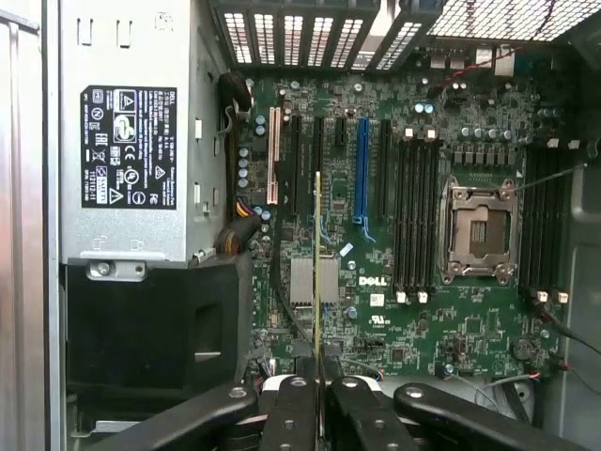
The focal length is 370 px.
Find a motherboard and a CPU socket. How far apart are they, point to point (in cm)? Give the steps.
Motherboard: pixel (420, 150), depth ≈ 34.6 cm
CPU socket: pixel (479, 216), depth ≈ 35.1 cm
Gap across the image ≈ 8.5 cm
Depth gap = 35.1 − 34.6 = 0.5 cm
Total distance = √(gap across the image² + depth gap²) = √(8.5² + 0.5²) = 8.5 cm
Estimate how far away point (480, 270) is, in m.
0.352
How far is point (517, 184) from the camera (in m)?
0.354
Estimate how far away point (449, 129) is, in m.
0.349
